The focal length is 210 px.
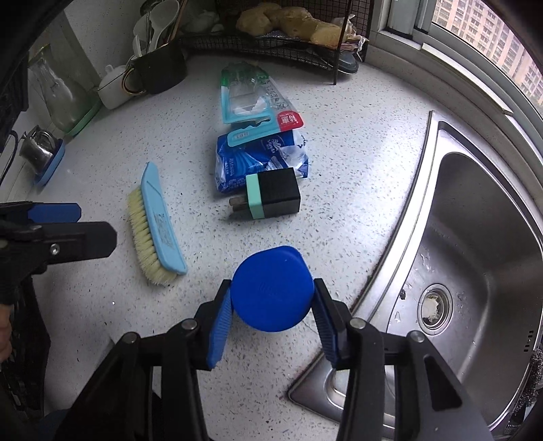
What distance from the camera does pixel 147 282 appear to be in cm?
16.0

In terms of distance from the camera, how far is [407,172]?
0.183m

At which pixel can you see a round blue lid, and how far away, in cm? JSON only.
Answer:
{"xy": [272, 288], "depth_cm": 10.5}

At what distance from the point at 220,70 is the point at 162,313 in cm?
37.6

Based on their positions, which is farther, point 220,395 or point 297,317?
point 220,395

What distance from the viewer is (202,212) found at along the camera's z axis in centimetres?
18.0

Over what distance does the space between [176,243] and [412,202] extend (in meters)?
0.222

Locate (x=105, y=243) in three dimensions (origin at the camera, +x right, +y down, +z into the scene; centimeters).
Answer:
(-8.5, 0.6, 7.9)

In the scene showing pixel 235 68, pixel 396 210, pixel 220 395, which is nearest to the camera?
pixel 220 395

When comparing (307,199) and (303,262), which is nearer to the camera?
(303,262)

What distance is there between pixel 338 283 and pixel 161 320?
0.152 m

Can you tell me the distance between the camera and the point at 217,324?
79 mm

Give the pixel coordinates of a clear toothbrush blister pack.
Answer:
[251,97]

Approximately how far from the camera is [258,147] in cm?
17.5

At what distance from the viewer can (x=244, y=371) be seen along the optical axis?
13.2 centimetres

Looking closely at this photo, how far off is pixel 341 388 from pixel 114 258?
9.64 inches

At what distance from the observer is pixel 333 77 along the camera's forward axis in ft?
0.756

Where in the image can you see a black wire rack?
[272,41]

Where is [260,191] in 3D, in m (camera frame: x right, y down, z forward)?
(-0.010, -0.029, 0.152)

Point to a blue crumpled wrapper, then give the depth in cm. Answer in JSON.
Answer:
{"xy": [261, 161], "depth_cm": 17.4}

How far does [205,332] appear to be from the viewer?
73mm

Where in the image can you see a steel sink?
(475, 254)
